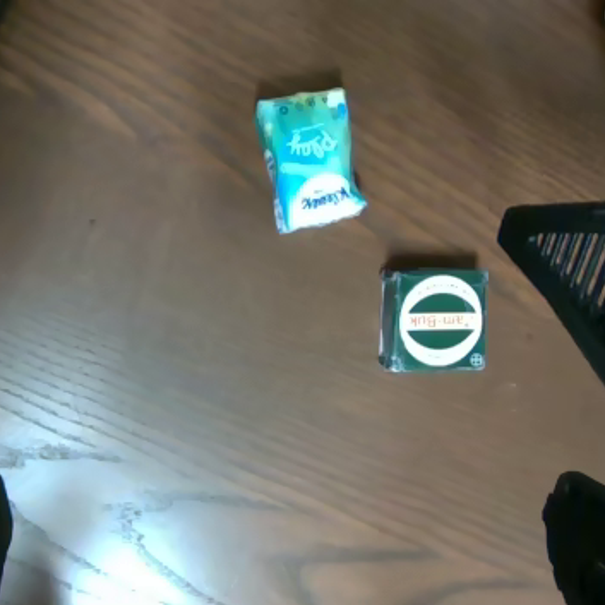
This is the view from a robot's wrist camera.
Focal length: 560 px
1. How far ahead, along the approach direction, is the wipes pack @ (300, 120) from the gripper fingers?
25.9 centimetres
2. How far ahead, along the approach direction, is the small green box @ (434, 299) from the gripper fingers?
24.0 centimetres
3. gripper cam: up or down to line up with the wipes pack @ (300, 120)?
Up
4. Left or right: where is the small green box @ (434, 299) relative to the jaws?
Right
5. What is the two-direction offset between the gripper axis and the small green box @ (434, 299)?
Right: 10.0 centimetres, down: 7.3 centimetres
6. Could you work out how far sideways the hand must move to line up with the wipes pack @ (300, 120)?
Right: 1.6 centimetres
